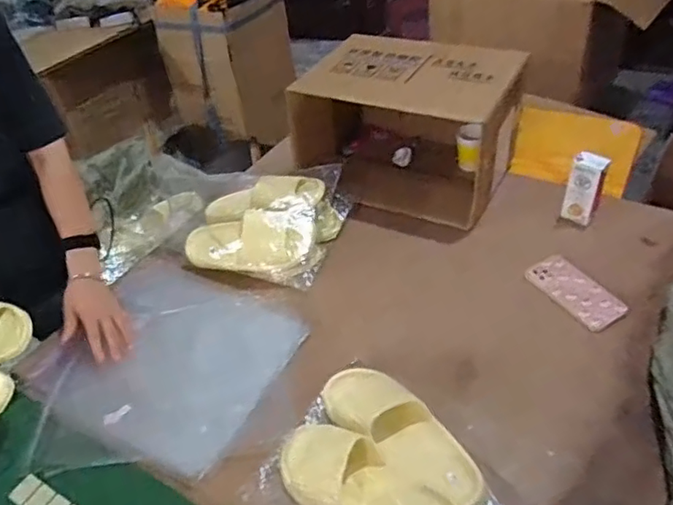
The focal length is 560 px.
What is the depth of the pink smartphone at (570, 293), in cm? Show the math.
Opposite edges: (539, 262), (613, 322)
True span across the line of sight: about 16.3 cm
Span in the image = sqrt((613 - 539)^2 + (322 - 262)^2) = 95 px
Depth = focal length * true span / span in the image = 560 * 16.3 / 95 = 96.1 cm
